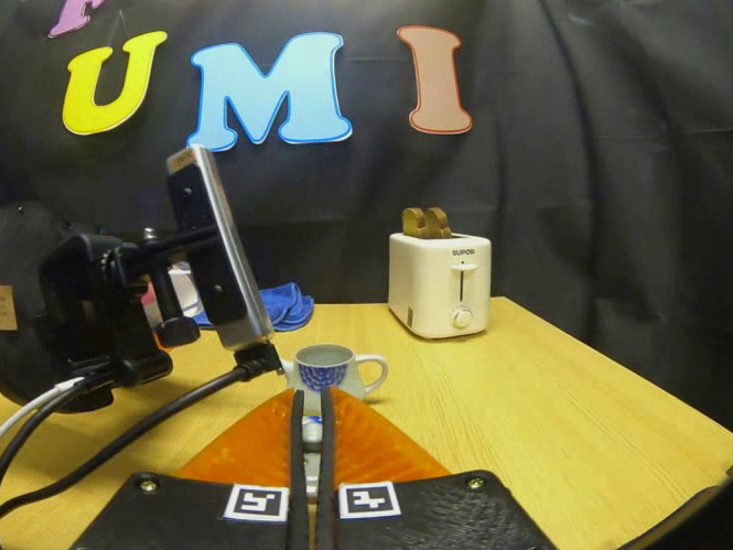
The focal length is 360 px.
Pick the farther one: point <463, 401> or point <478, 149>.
point <478, 149>
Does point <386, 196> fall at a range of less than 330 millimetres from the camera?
no
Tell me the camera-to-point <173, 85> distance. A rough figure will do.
593 millimetres
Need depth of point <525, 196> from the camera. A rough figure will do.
718 millimetres
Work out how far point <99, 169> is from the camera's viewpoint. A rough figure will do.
601 millimetres
